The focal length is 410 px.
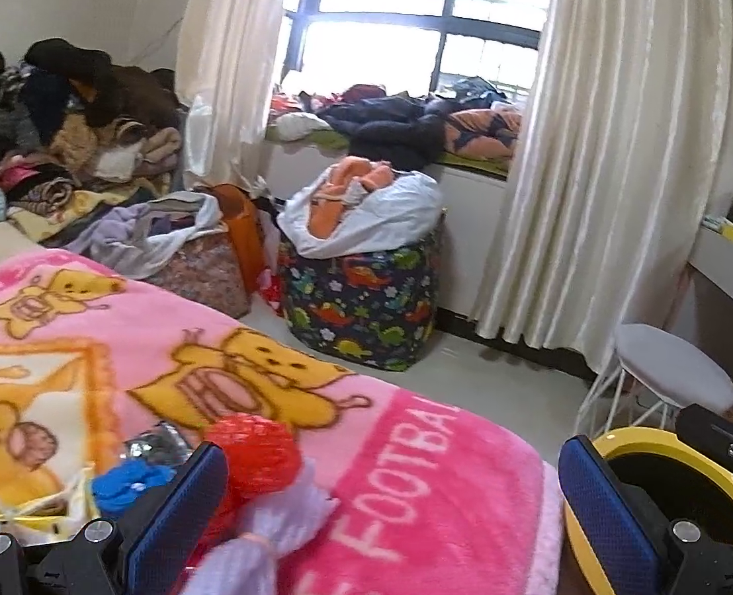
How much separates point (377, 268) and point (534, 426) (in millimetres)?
690

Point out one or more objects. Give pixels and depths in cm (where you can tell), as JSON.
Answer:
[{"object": "pale purple tied-up wrapper", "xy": [250, 583], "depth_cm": 16.6}, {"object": "red crinkly mesh ball", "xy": [257, 461]}]

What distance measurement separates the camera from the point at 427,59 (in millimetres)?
1976

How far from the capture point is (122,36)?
1.77 metres

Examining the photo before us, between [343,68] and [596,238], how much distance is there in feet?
5.82

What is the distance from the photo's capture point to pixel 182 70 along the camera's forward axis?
1552 millimetres

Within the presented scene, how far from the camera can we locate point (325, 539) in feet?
0.78

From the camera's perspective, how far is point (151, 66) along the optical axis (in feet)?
5.36

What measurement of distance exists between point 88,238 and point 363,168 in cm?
97.7

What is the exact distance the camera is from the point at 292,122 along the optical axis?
161.9 cm

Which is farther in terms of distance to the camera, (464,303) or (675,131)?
(464,303)

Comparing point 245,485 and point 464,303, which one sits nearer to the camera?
point 245,485

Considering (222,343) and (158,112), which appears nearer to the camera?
(222,343)

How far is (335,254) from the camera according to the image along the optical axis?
114.0 cm

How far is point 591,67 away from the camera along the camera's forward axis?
98.2 centimetres

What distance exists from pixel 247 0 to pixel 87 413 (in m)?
1.71

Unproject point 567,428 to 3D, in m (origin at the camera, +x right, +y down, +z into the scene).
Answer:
(0.652, 0.414, 1.156)

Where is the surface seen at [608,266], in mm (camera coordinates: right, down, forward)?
(807, -120, 1194)
